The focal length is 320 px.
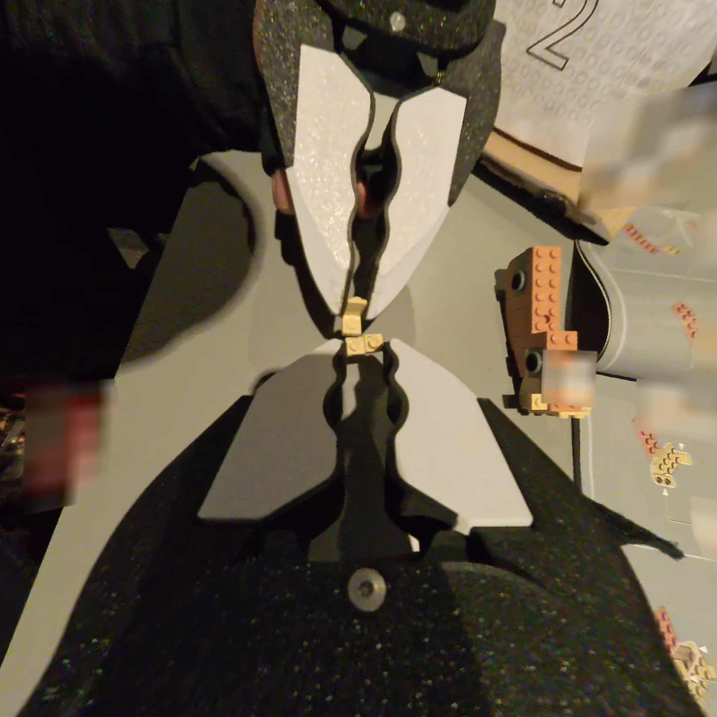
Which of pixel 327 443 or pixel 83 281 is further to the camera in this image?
pixel 83 281

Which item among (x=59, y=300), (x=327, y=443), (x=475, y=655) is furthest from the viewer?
(x=59, y=300)

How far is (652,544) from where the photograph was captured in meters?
0.158

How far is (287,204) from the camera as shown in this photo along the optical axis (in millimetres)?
142

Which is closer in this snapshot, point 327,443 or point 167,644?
point 167,644

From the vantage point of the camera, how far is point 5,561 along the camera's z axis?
0.173 metres

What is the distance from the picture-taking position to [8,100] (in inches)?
8.32

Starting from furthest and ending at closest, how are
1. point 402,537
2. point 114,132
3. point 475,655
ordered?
point 114,132 → point 402,537 → point 475,655

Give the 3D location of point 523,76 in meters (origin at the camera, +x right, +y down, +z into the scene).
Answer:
(0.115, -0.196, 0.228)

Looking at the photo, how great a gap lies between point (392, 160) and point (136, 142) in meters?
0.209

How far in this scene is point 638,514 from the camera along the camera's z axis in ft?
0.539

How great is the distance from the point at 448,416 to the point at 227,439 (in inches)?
2.27

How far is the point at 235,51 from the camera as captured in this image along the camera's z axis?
0.635 ft

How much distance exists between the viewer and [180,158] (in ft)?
0.778

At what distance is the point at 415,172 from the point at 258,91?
149mm

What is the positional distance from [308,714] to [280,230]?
22.4 cm

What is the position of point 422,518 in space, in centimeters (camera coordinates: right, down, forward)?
(1.4, 3.4, 6.8)

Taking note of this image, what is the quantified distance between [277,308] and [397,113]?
114 millimetres

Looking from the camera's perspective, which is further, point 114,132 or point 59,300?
point 114,132

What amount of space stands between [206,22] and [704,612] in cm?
40.5

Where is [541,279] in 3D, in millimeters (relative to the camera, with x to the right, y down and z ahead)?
(99, -43, 174)

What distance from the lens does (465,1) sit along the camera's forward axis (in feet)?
0.398

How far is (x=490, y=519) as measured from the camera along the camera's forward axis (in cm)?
6.2
